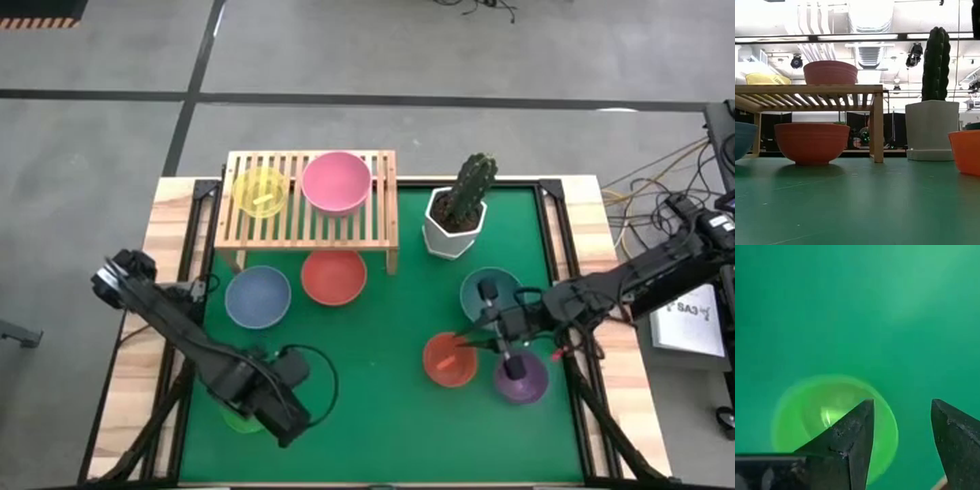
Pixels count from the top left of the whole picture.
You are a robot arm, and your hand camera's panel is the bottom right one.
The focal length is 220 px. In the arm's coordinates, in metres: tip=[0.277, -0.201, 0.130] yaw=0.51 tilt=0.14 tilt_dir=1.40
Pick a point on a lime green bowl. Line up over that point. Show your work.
Lime green bowl: pixel (823, 418)
Where the gripper would land: (882, 357)
Offset right in the image ≈ -0.070 m
Offset up in the image ≈ -0.073 m
Image right, in the arm's axes = (cos(yaw), sin(yaw)) = (cos(0.51), sin(0.51)) = (0.873, 0.488)
Image up, in the arm's axes = (-sin(yaw), cos(yaw)) = (-0.488, 0.873)
Move = offset right * image right + offset up * image up = -0.070 * (0.873, 0.488) + (-0.073) * (-0.488, 0.873) = (-0.025, -0.098) m
Goal = tip + move = (0.277, -0.201) + (-0.025, -0.098) = (0.252, -0.299) m
Distance to move = sqrt((-0.025)^2 + (-0.098)^2) = 0.101 m
Lined up before the move (within 0.02 m)? 0.101 >= 0.02, so no
